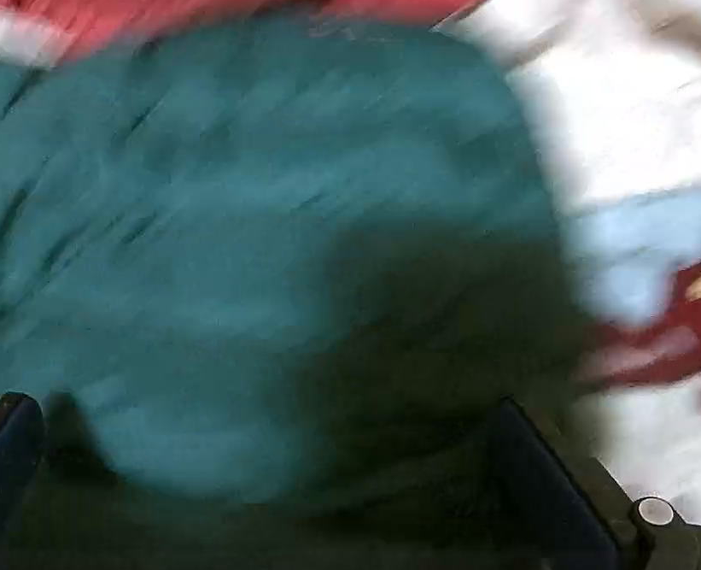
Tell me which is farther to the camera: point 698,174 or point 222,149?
point 698,174

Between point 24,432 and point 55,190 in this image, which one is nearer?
point 24,432

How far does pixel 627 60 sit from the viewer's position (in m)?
0.259

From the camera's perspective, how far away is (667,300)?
24.9 centimetres

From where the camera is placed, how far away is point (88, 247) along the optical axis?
0.151m

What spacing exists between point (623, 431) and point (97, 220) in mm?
227

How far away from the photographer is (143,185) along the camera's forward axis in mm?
165

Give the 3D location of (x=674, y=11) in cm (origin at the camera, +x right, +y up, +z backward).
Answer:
(18.0, 13.7, -21.4)

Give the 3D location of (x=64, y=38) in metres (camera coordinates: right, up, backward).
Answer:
(-0.170, 0.150, -0.260)

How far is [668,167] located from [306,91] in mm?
175

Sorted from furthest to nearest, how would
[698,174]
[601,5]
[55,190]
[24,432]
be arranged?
[601,5], [698,174], [55,190], [24,432]

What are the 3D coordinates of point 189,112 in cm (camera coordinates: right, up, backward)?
(-5.6, 6.2, -17.5)

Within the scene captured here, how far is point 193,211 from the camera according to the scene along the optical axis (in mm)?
159

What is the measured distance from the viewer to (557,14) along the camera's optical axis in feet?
0.807

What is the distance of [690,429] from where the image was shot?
0.213m

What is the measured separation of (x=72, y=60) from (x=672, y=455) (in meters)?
0.315

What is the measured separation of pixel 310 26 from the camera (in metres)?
0.189

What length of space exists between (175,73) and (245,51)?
0.028 meters

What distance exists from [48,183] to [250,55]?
0.089 metres

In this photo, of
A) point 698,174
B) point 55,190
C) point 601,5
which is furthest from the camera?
point 601,5

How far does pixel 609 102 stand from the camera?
247 millimetres

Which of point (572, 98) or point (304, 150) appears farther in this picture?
point (572, 98)

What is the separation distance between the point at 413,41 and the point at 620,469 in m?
0.195
